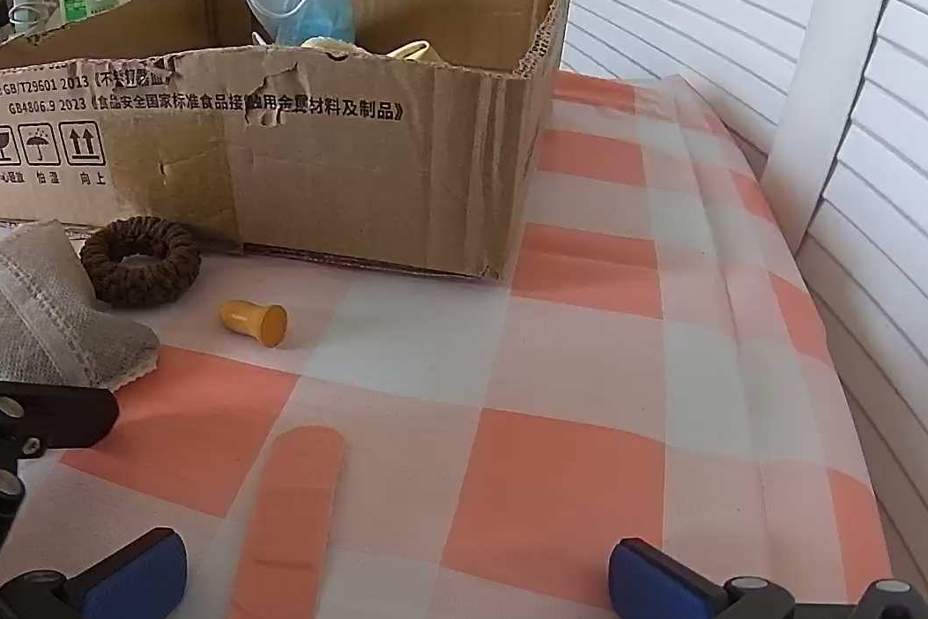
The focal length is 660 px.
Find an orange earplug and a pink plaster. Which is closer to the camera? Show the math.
Orange earplug: at (255, 320), depth ≈ 19.8 cm
Pink plaster: at (287, 534), depth ≈ 15.2 cm
Depths: 15.2 < 19.8
Answer: pink plaster
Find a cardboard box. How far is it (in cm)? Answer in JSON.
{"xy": [334, 173], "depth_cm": 20.4}
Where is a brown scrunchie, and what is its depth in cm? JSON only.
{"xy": [142, 263], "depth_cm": 22.4}
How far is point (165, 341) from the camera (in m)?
0.202
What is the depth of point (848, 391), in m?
0.291
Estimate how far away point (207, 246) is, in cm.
23.7
